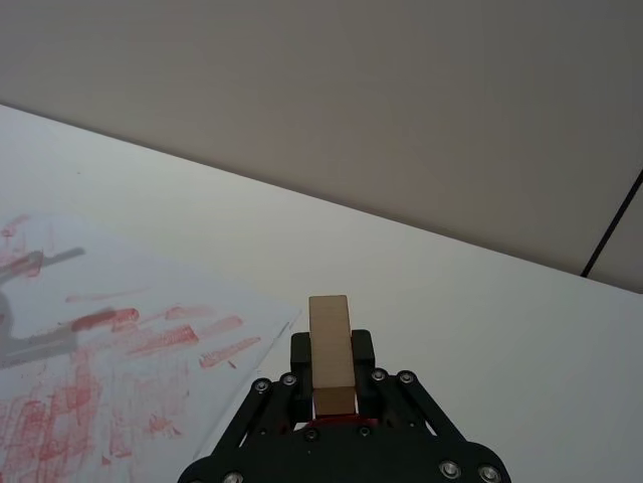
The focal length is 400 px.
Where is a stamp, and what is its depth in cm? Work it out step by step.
Pixel: (330, 355)
Edge pixels: (327, 296), (336, 414)
Apparent size = √((336 − 327)² + (414 − 296)²) = 118 px
Real size ≈ 4.8 cm
Distance = focal length × real size / apparent size = 400 × 4.8 / 118 = 16.3 cm
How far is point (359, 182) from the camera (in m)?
0.401
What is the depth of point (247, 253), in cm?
35.1
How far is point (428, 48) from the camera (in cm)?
30.5
